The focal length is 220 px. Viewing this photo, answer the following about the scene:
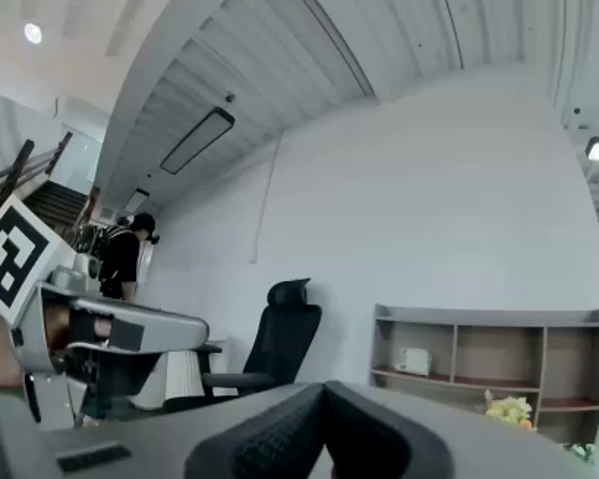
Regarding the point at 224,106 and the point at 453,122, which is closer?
the point at 453,122

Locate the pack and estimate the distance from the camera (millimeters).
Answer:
(415, 364), 657 millimeters

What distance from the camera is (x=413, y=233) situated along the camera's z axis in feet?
3.107

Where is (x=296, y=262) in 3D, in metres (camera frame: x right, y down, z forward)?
(-0.019, 0.142, 1.342)

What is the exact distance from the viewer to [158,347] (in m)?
0.136

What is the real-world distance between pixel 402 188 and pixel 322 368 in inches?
39.68

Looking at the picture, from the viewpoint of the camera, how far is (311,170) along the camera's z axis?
1575 millimetres

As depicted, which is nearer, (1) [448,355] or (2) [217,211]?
(1) [448,355]

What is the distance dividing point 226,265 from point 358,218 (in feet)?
3.941

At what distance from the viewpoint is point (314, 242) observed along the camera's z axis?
4.296 ft

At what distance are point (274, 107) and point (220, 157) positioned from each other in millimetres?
1022

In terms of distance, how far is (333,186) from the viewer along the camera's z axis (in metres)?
1.376

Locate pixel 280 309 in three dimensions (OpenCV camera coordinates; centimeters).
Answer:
(-10.9, 38.7, 118.1)

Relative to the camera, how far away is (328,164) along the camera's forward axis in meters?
1.480

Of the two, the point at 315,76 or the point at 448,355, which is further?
the point at 315,76

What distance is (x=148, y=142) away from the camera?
2370 millimetres

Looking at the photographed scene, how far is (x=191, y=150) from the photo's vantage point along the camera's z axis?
75.93 inches

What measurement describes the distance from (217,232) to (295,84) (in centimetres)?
148.2
